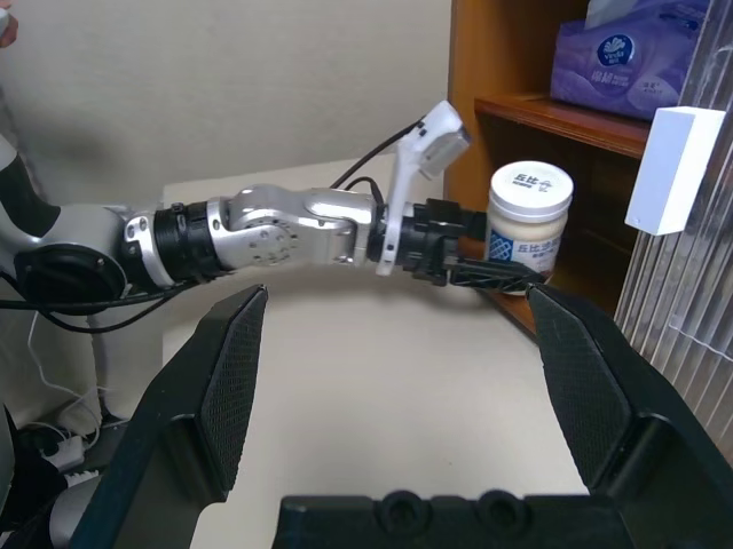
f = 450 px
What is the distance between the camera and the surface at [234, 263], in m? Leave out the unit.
0.322
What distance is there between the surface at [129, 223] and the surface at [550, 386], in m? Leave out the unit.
0.302
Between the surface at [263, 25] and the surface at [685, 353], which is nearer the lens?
surface at [685, 353]
